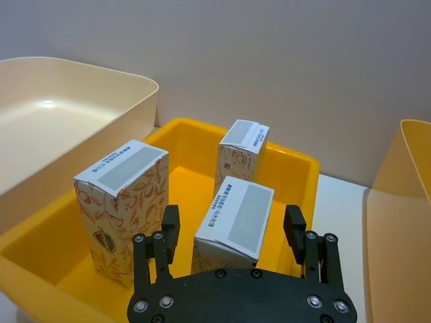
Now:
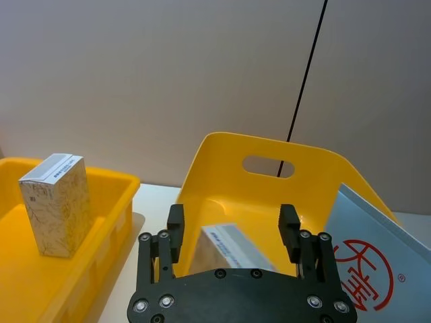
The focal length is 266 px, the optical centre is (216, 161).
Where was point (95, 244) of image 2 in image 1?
hidden
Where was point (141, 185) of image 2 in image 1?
hidden
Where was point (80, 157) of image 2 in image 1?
[267, 127]
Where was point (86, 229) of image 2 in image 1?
hidden
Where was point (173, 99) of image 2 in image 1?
[358, 73]
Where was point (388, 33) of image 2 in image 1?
out of view
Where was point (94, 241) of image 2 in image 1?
hidden
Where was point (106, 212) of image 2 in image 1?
hidden
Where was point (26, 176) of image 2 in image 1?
[225, 140]
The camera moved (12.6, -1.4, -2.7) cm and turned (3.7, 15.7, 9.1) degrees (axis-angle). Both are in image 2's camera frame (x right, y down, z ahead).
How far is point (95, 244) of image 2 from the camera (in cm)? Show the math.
Match in image 1: hidden, so can't triangulate
Depth ≈ 23.2 cm
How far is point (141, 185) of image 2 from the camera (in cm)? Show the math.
Match in image 1: hidden, so can't triangulate
Depth ≈ 44.8 cm
